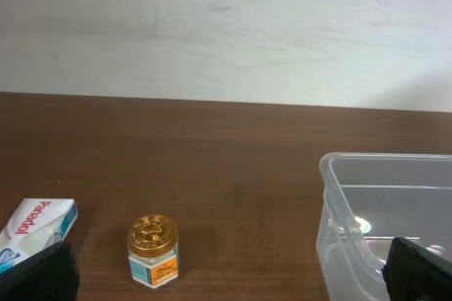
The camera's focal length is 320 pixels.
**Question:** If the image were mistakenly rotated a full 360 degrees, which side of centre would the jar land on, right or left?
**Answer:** left

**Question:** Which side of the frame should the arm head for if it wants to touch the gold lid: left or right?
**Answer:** left

